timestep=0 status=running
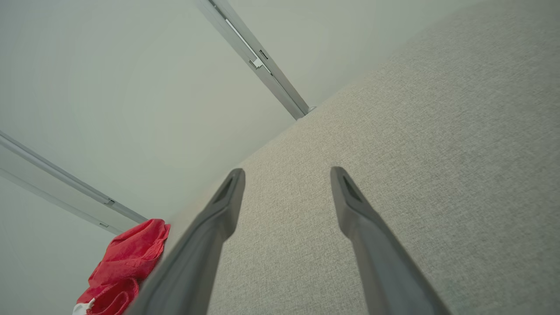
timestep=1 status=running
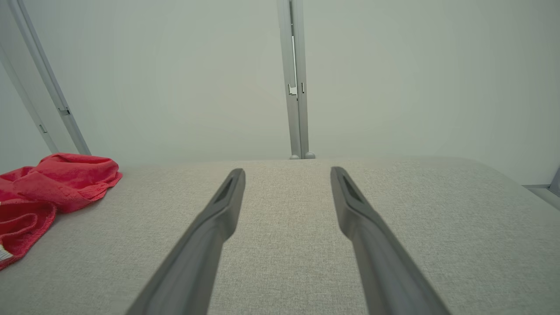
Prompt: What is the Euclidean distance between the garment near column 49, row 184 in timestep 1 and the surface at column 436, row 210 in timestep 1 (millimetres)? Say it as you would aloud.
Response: Six hundred one millimetres

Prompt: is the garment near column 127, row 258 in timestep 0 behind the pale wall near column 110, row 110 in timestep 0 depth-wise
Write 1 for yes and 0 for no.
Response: 0

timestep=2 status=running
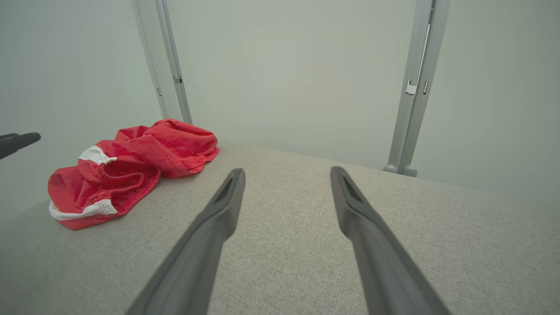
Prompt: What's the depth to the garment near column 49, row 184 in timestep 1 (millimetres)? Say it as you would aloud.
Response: Three hundred thirty-six millimetres

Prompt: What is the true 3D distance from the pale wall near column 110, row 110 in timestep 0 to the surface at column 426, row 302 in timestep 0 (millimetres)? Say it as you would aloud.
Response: Nine hundred forty-four millimetres

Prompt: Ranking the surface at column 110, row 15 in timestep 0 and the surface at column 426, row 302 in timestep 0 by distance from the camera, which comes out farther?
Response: The surface at column 110, row 15 in timestep 0

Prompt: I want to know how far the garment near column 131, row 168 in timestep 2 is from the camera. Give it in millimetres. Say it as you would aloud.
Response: Three hundred sixty-seven millimetres

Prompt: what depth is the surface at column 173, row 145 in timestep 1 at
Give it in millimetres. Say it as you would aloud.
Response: Eight hundred forty-four millimetres

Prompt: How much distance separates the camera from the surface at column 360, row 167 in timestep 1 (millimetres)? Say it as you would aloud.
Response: Four hundred twenty-nine millimetres

